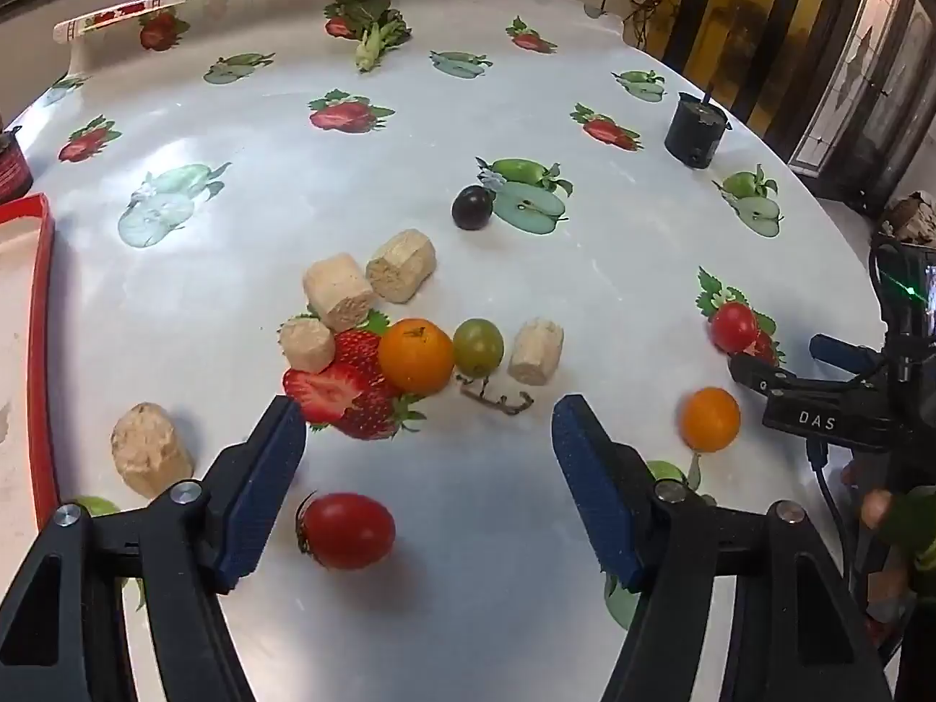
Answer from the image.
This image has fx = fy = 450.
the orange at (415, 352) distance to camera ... 18.9 cm.
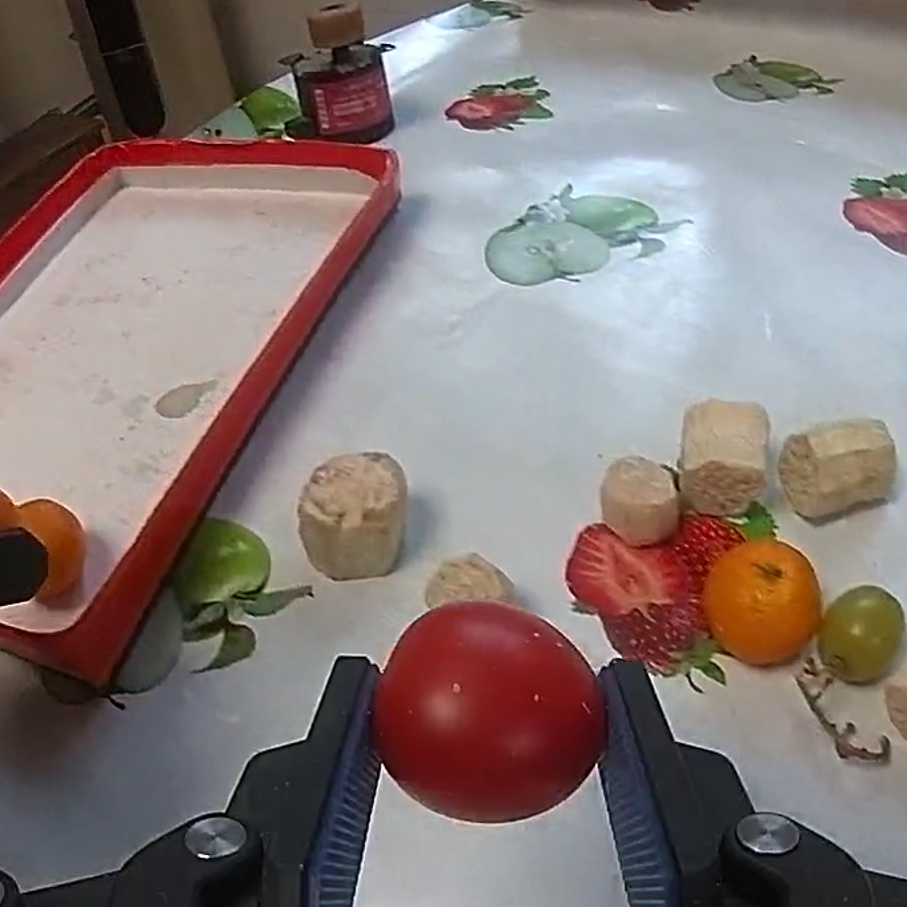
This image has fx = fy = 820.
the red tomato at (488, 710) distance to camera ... 10.2 cm.
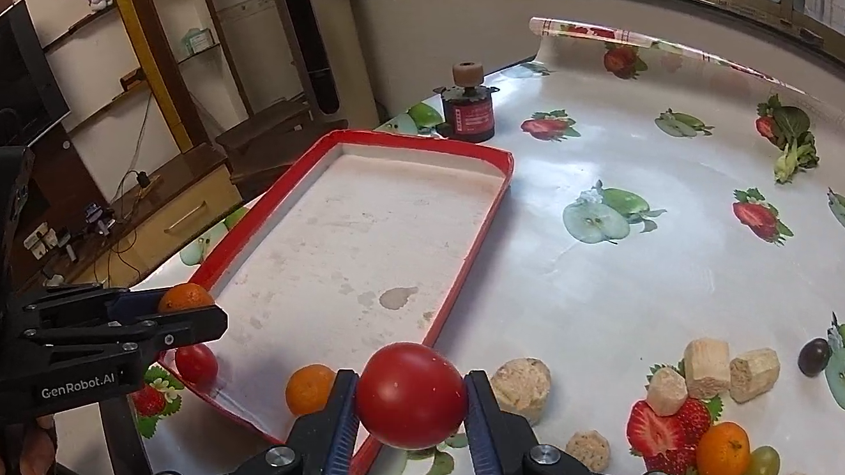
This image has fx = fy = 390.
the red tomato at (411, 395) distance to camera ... 10.2 cm.
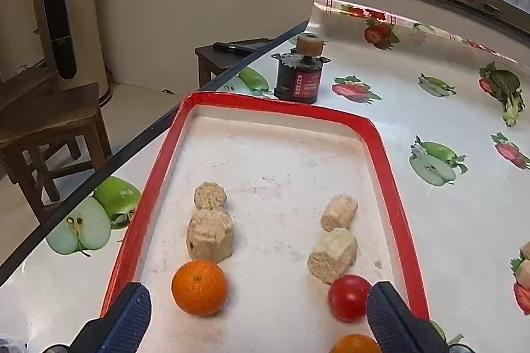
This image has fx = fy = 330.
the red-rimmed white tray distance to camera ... 32.0 cm.
